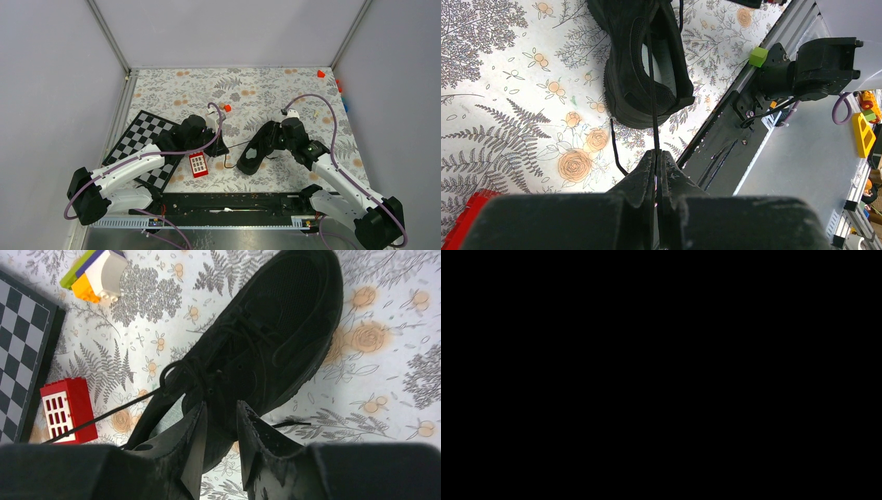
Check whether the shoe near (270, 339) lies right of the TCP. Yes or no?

yes

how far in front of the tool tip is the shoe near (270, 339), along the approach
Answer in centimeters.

5.3 cm.

